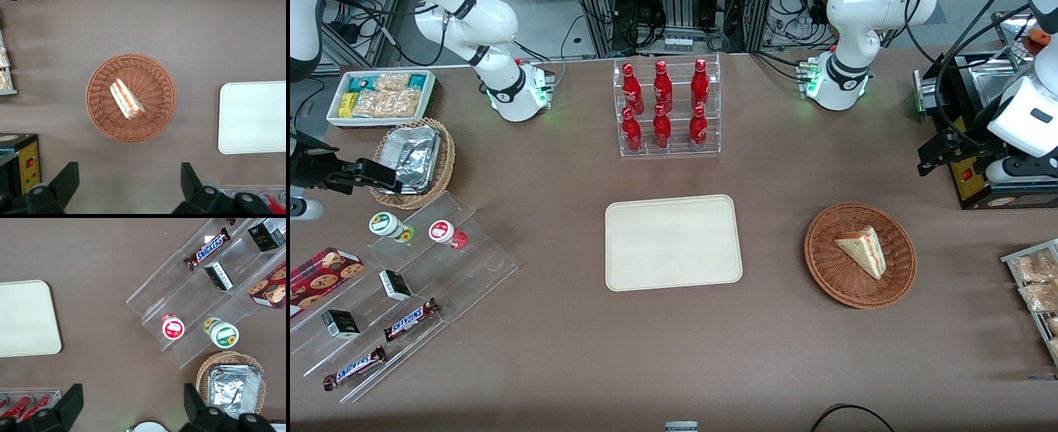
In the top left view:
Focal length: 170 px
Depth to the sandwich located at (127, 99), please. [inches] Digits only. 20.2
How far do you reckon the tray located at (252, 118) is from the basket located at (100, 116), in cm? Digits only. 55.0
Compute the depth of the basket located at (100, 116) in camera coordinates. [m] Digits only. 0.596
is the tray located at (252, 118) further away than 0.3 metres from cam Yep
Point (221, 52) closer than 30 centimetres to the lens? Nope
